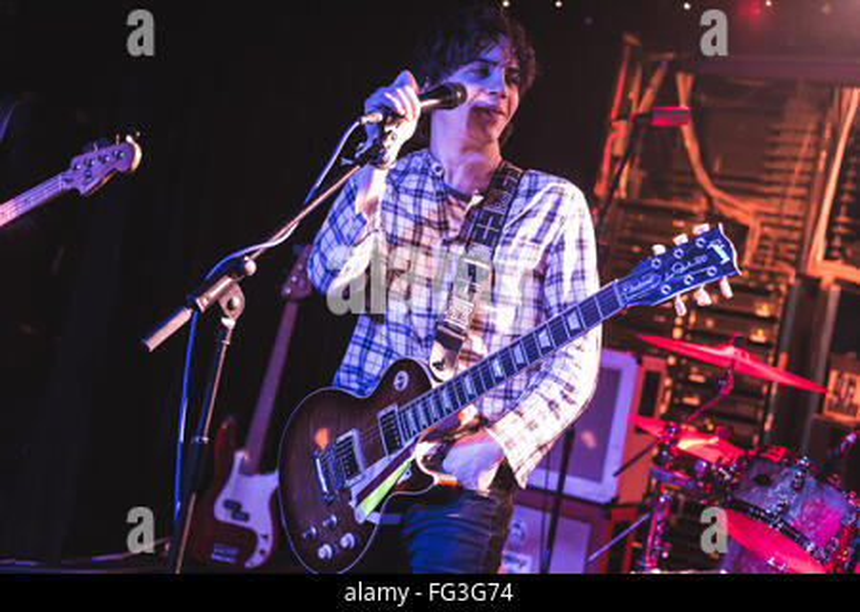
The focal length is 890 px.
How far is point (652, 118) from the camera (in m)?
4.168
